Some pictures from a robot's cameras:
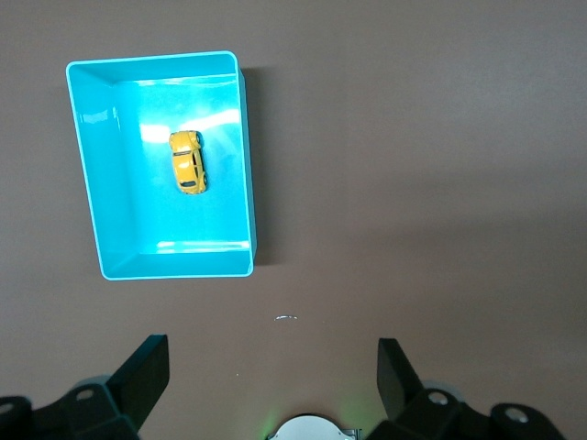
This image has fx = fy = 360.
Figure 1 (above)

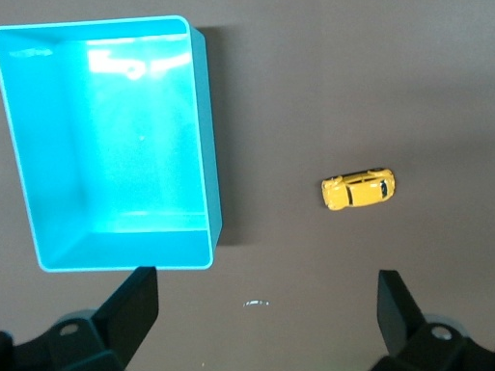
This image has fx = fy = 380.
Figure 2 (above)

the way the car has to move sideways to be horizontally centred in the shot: left.
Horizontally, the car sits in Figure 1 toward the left.
